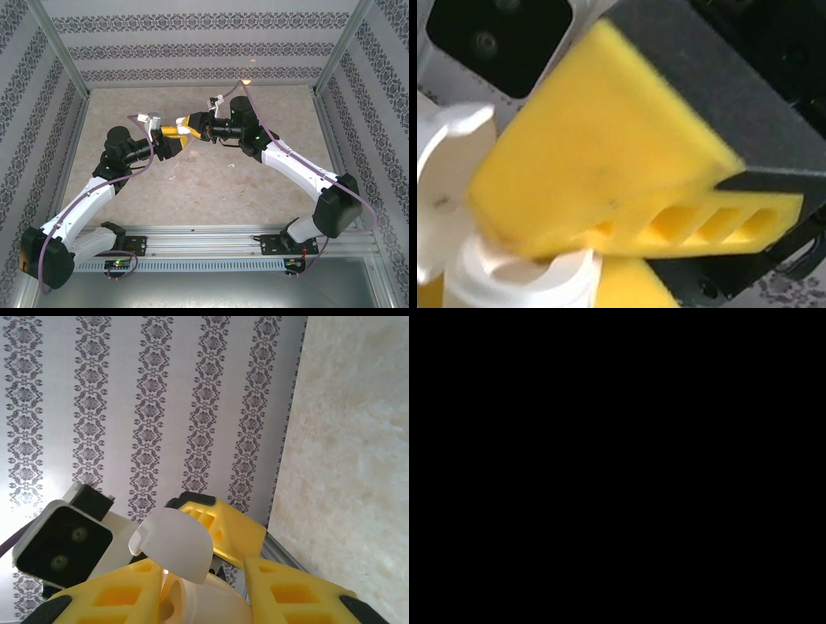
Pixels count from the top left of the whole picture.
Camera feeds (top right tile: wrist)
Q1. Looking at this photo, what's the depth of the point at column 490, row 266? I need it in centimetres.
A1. Approx. 7.8 cm

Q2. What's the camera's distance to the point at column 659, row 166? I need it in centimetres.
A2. Approx. 8.4 cm

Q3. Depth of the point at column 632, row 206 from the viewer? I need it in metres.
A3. Approx. 0.084 m

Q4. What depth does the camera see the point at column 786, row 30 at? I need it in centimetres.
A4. Approx. 13.3 cm

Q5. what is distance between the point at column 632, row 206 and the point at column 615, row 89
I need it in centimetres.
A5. Approx. 1.9 cm

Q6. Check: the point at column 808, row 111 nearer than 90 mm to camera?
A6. No

